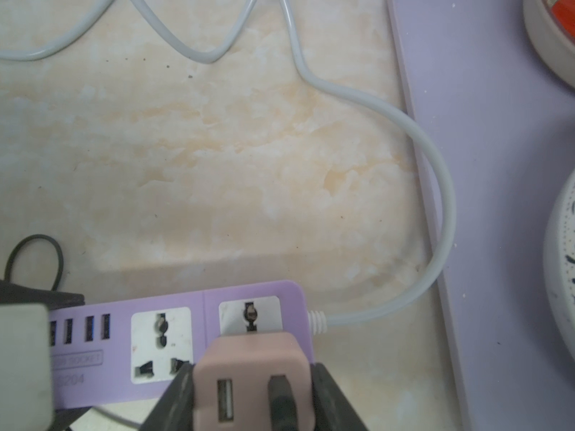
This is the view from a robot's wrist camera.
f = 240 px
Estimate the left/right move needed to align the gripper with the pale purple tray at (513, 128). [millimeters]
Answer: 189 millimeters right
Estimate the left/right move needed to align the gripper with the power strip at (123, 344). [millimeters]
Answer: 65 millimeters left
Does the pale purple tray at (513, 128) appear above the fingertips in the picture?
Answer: Yes
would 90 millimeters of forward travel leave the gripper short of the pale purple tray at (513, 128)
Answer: Yes
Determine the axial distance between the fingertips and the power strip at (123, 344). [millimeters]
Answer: Around 18 millimeters
